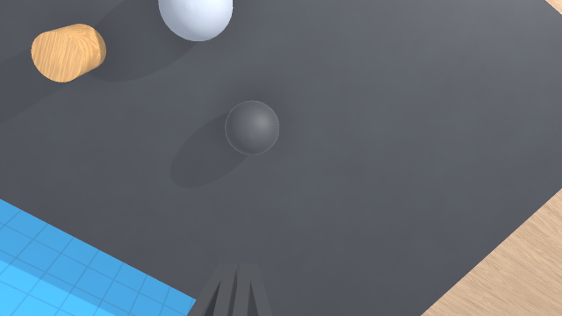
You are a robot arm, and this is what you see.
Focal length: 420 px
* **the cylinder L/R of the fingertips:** left
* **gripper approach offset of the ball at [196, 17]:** 11.9 inches
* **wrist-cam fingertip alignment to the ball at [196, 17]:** left: 2.6 inches / up: 0.3 inches
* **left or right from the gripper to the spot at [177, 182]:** left
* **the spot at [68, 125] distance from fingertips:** 17.5 inches
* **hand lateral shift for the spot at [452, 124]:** right: 7.7 inches
